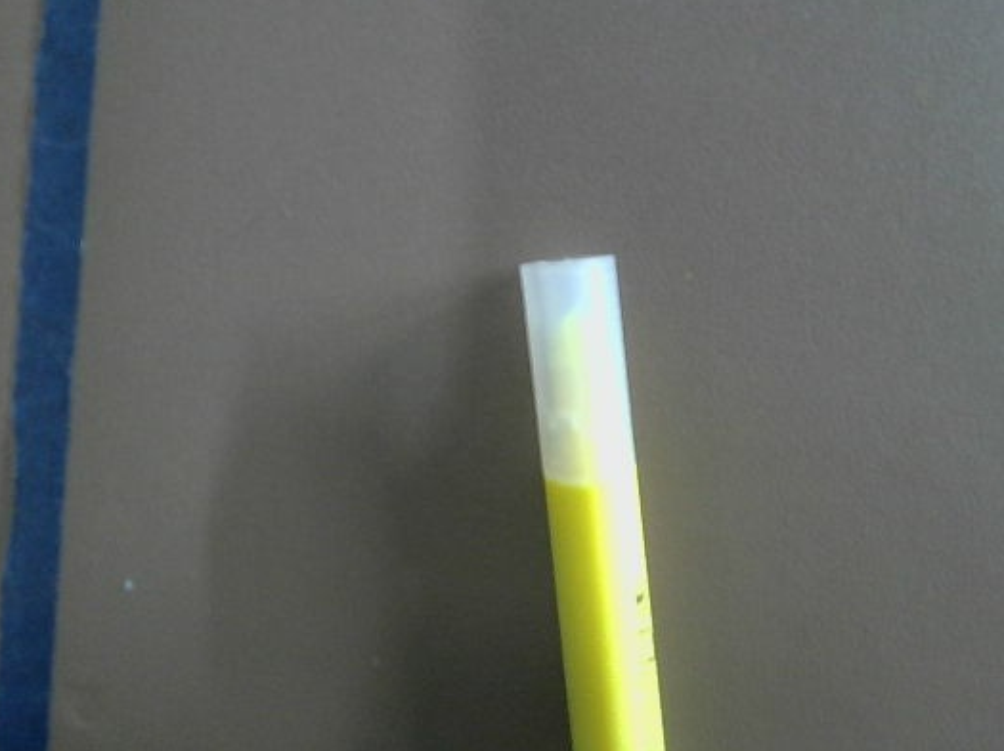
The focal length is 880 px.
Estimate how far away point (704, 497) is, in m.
0.156
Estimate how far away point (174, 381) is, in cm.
15.2
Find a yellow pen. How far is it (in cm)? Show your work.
Position in the image: (570, 297)
Edge pixels: (550, 513), (640, 503)
Span in pixels = sqrt((640 - 550)^2 + (513 - 503)^2) = 91 px
Real span: about 1.5 cm
Depth = focal length * real span / span in pixels = 880 * 1.5 / 91 = 14.5 cm
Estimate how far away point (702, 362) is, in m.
0.154
